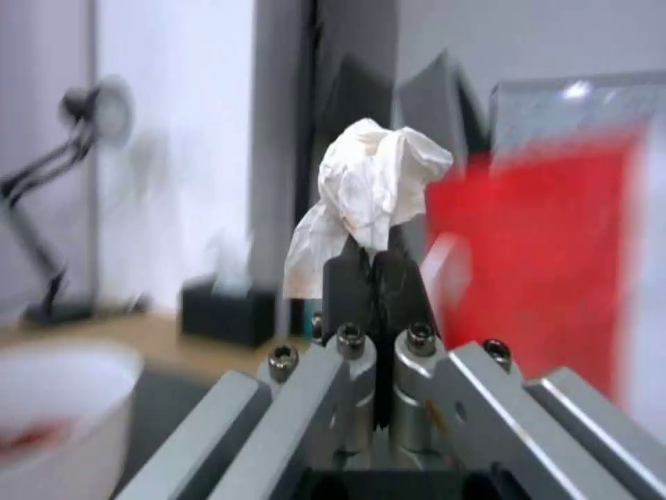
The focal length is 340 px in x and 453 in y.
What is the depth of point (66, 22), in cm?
97.4
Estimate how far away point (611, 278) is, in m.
0.13
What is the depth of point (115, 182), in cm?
100.5
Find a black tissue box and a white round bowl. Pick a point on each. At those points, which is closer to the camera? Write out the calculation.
Black tissue box: pixel (229, 318), depth ≈ 75.8 cm
White round bowl: pixel (80, 384), depth ≈ 44.4 cm
Compare the depths: 44.4 < 75.8
Closer: white round bowl
